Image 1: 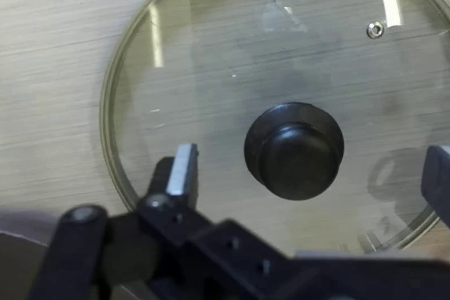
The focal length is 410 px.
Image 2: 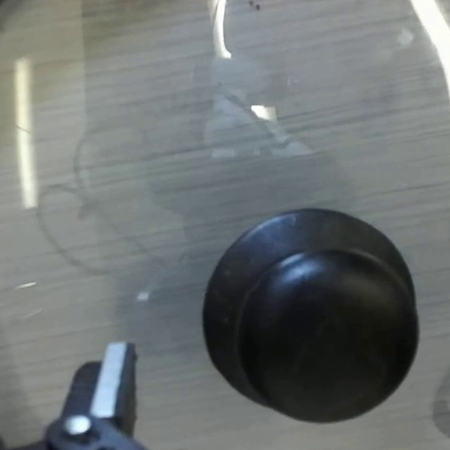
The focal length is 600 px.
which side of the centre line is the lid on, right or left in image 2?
left

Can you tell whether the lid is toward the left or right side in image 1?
right

